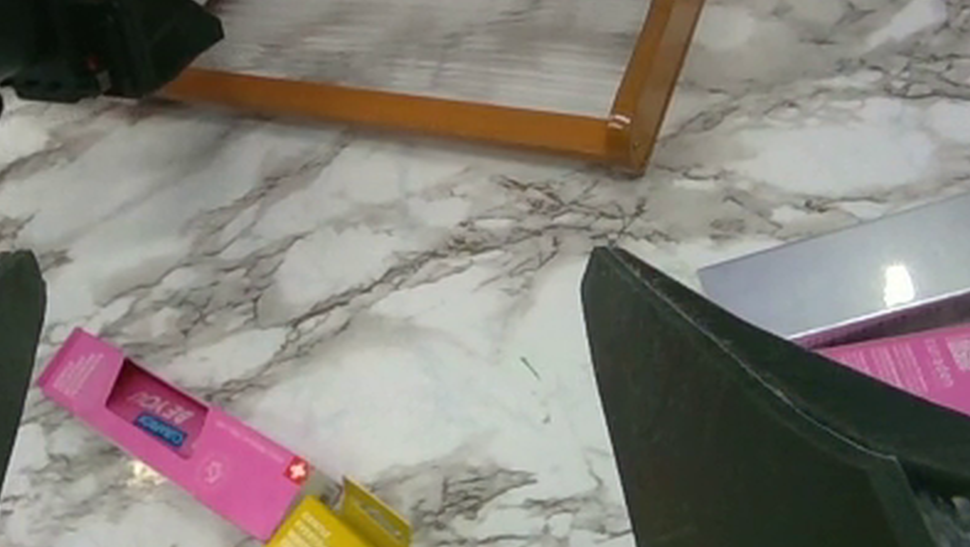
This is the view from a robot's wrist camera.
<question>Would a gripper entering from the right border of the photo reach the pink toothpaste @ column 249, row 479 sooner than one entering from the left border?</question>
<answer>No</answer>
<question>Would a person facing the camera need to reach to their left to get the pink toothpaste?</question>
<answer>No</answer>
